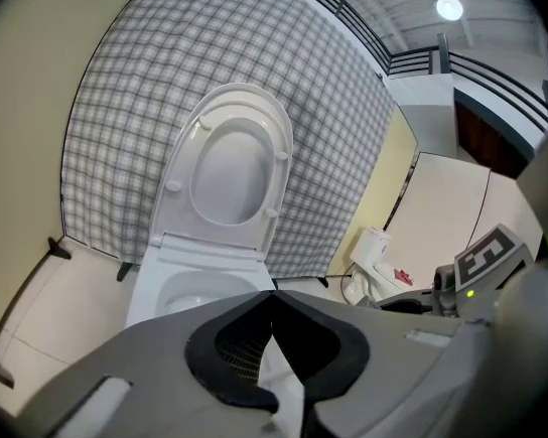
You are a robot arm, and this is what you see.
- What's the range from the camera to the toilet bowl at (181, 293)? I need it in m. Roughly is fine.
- 0.36 m
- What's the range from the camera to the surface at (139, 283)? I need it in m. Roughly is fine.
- 0.24 m
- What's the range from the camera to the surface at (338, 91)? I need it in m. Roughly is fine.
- 0.69 m
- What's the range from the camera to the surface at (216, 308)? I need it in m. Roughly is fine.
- 0.08 m
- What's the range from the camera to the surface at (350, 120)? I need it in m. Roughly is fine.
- 0.80 m
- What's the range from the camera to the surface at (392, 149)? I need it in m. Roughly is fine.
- 1.09 m
